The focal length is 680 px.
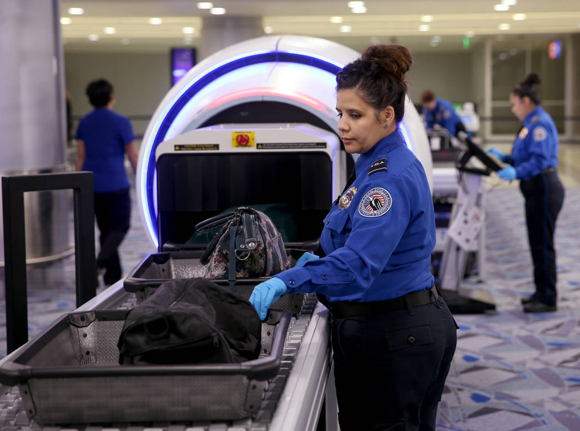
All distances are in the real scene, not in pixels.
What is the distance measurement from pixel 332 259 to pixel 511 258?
18.6 ft

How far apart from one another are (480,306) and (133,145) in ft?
9.98

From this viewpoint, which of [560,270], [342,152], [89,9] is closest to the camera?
[342,152]

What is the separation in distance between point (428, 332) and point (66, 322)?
0.92m

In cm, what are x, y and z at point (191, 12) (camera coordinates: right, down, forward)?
(-191, -395, 1320)

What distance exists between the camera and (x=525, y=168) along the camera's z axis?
477cm

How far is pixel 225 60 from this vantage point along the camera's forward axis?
10.1 feet

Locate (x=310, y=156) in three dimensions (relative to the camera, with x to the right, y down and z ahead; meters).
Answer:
(0.08, -0.23, 2.60)

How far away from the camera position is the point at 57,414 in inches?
50.6

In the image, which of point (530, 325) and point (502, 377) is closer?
point (502, 377)

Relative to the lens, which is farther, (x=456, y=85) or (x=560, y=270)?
(x=456, y=85)

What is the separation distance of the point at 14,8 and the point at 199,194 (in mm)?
3648

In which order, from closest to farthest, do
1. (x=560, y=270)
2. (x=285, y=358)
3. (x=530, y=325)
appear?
1. (x=285, y=358)
2. (x=530, y=325)
3. (x=560, y=270)

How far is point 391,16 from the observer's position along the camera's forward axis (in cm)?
1518

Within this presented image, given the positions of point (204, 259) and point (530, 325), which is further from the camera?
point (530, 325)

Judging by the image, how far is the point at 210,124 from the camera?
3.15 m

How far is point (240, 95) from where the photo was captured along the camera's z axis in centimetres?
301

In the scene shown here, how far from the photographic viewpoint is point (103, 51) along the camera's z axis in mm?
23797

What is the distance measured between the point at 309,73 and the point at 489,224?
6325 millimetres

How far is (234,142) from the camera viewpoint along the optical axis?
244 cm

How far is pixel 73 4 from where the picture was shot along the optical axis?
1226 centimetres

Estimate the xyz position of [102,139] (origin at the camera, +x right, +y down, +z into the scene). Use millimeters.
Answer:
(-1511, -612, 5465)

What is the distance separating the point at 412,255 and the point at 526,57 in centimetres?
2313
